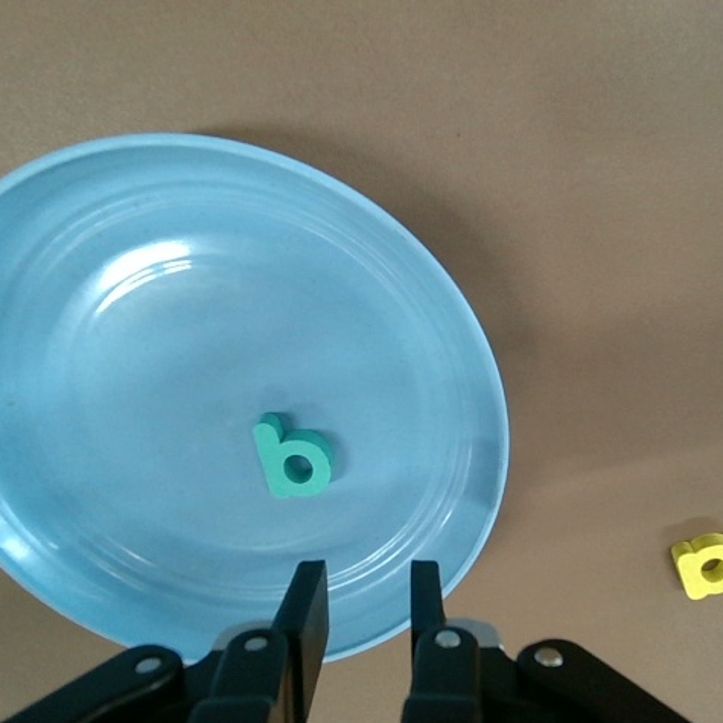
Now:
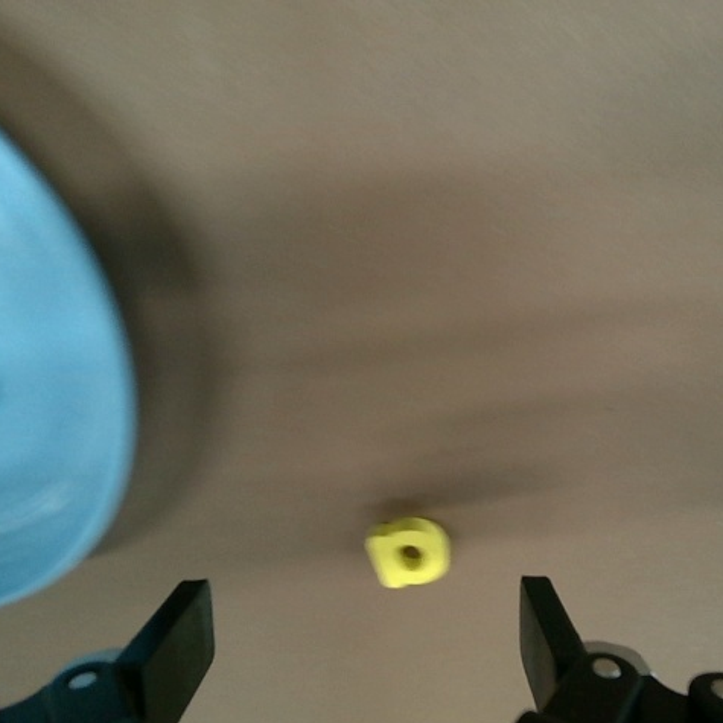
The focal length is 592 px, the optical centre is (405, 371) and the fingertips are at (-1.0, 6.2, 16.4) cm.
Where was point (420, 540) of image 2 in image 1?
[720, 552]
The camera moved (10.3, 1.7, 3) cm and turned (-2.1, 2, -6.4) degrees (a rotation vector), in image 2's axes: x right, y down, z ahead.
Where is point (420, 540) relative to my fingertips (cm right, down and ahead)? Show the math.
In image 1: (720, 552)
Lens distortion: small
Corrected for the turn = (720, 552) rotated by (2.1, -2, 6.4) degrees = (670, 557)
Parallax in x = 670 - 420 = 250 px
Pixels from centre = 670 - 405 = 265 px
Depth = (focal length × move right - pixels from centre × move ahead) / parallax = (592 × 10.3 - 265 × 3) / 250 = (6097.6 - 795) / 250 = 5302.6 / 250 = 21.2 cm
Right of the camera = (x - centre x) × depth / focal length = (420 - 405) × 21.2 / 592 = 0.5 cm
Down from the camera = (y - centre y) × depth / focal length = (540 - 371) × 21.2 / 592 = 6.1 cm
Offset = (right, down, depth) - fingertips = (0.5, 6.1, 21.2) - (-1.0, 6.2, 16.4) = (1.5, -0.1, 4.8) cm
Is that point where the fingertips would close? no
